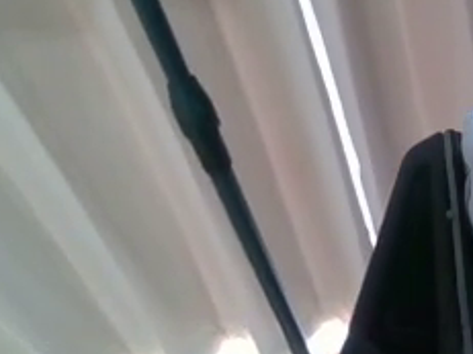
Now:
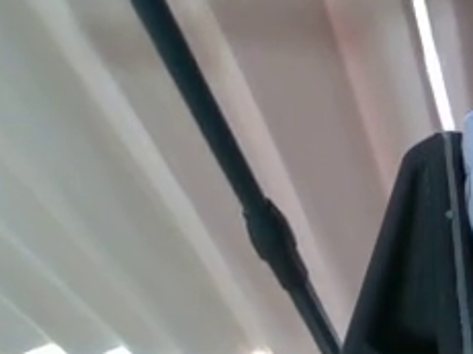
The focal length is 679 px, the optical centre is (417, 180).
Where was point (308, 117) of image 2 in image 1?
hidden
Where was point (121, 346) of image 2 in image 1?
out of view
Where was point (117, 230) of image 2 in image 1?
out of view
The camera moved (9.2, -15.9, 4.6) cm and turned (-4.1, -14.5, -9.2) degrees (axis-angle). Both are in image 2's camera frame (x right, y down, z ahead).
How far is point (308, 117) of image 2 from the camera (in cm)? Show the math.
Match in image 1: hidden, so can't triangulate
Depth ≈ 86.9 cm
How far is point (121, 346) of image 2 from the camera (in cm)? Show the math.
Match in image 1: out of view, so can't triangulate
Depth ≈ 140.4 cm
